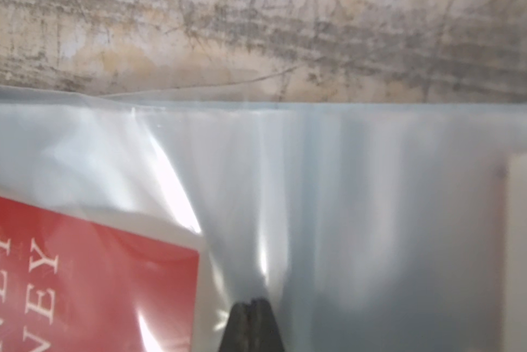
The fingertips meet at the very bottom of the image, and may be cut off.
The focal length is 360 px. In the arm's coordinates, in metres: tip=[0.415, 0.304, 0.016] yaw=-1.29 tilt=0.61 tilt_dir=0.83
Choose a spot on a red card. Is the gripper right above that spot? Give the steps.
Red card: at (42, 305)
Spot straight below the gripper: (260, 316)
Gap right in the picture ~ -0.064 m
Gap up in the picture ~ 0.000 m
Picture right, in the arm's axes = (cos(yaw), sin(yaw)) = (cos(-1.29), sin(-1.29)) = (0.277, -0.961)
Picture up, in the arm's axes = (-sin(yaw), cos(yaw)) = (0.961, 0.277)
Move = gap right * picture right + gap up * picture up = -0.064 * (0.277, -0.961) + 0.000 * (0.961, 0.277) = (-0.018, 0.062) m
Goal = tip + move = (0.415, 0.304) + (-0.018, 0.062) = (0.397, 0.366) m
Length of the move = sqrt((-0.018)**2 + 0.062**2) = 0.065 m
Lined up (within 0.02 m)? 0.065 >= 0.02, so no
